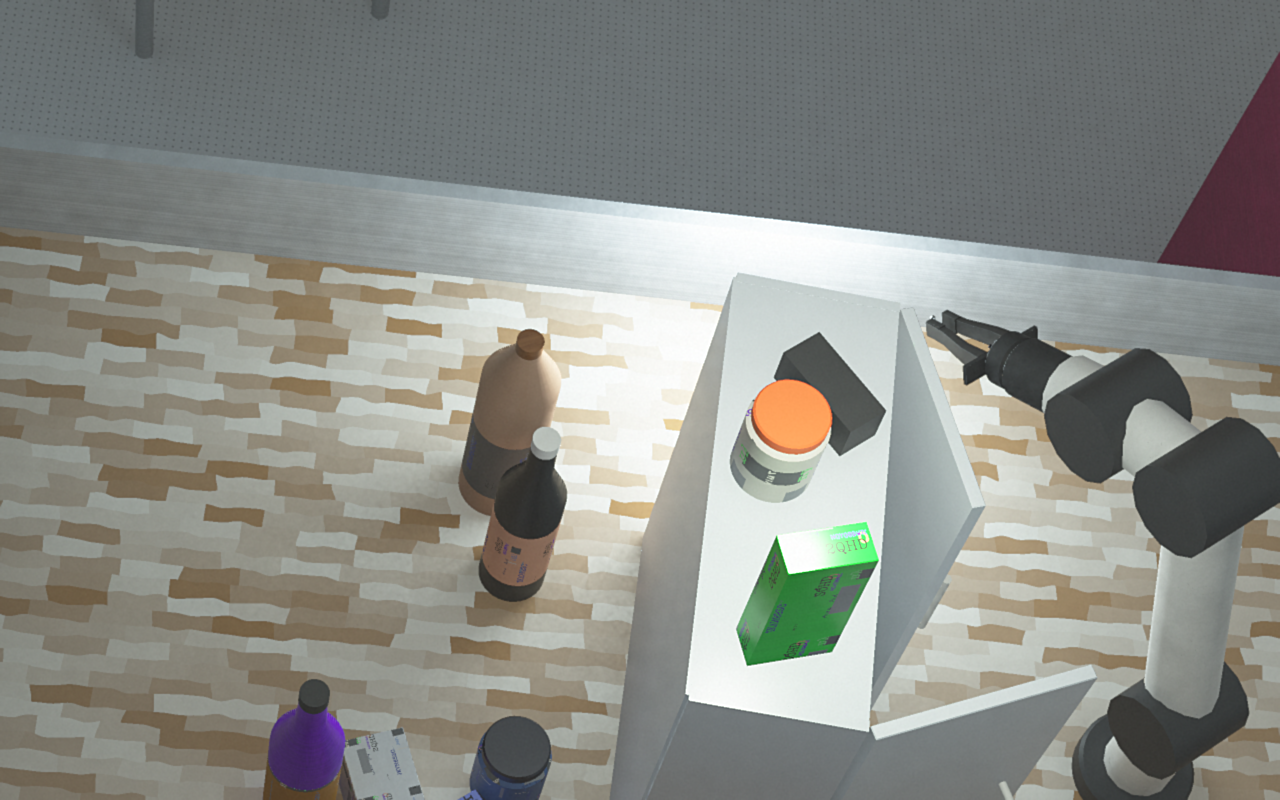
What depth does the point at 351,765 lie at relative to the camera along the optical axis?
9.359 feet

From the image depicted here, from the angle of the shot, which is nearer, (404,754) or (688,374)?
(404,754)

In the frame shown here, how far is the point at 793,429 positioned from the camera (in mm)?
2477

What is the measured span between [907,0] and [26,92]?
4.739ft

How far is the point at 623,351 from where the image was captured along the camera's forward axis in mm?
3267

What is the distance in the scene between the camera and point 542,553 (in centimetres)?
298.4

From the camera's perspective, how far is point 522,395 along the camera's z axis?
2914 mm

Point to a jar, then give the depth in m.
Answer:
(511, 760), 2.854 m

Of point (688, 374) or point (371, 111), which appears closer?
point (688, 374)

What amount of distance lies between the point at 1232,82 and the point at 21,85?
1975mm

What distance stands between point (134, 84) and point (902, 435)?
6.063 ft

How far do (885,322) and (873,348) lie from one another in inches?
1.36

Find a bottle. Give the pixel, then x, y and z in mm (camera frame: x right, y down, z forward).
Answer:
(305,749), at (-332, 347, 2700)

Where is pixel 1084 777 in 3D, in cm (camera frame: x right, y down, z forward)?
(49.6, 42.2, 303.7)

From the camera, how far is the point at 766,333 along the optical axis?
265.4 cm

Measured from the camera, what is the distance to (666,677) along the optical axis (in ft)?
8.59

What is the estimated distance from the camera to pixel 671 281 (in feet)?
10.77

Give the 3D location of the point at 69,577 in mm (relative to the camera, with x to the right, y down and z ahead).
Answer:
(-628, 195, 2995)

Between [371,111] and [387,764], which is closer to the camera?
[387,764]
